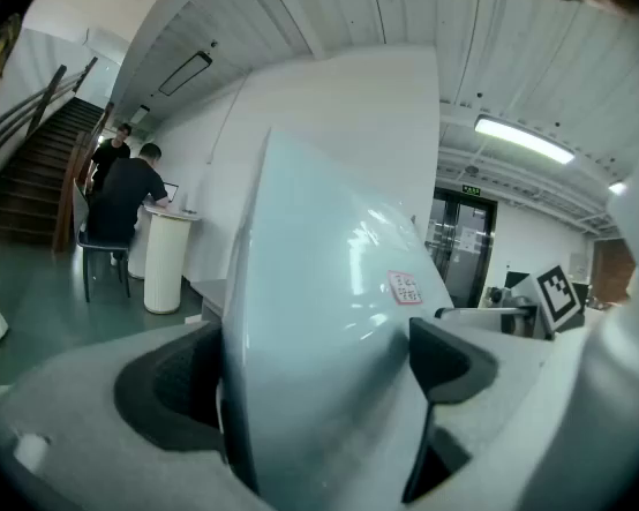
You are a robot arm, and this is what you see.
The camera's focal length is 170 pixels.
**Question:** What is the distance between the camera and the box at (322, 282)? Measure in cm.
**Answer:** 8.5cm

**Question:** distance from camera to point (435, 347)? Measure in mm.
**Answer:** 61mm

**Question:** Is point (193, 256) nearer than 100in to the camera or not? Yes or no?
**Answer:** Yes

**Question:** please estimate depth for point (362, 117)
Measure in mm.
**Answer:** 926mm

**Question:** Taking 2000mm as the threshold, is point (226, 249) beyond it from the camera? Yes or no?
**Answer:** No

